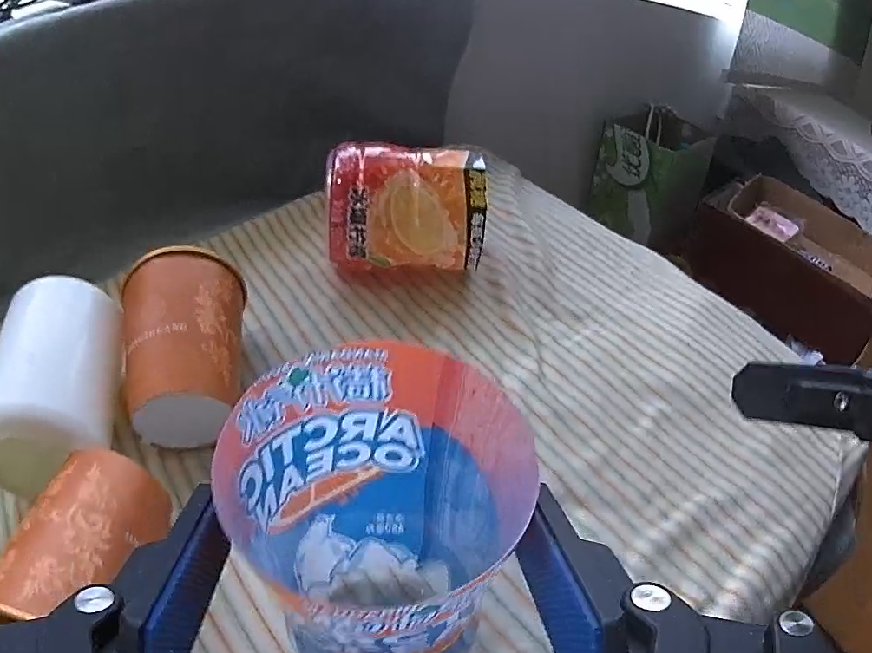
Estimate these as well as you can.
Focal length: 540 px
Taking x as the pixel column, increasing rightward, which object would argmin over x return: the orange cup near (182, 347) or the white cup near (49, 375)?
The white cup.

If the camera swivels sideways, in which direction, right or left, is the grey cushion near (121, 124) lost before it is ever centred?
Right.

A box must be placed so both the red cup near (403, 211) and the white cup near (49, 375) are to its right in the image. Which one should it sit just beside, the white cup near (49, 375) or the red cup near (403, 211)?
The white cup.

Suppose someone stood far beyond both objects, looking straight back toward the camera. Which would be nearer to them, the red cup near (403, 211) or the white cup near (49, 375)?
The red cup.

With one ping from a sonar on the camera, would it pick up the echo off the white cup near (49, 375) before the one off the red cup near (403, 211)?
Yes.

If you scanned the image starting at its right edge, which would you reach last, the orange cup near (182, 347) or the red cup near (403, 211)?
The orange cup.

